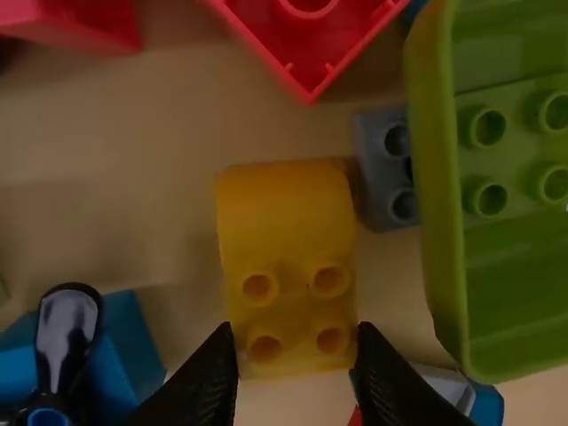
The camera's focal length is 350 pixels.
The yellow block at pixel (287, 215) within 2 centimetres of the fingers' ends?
No.

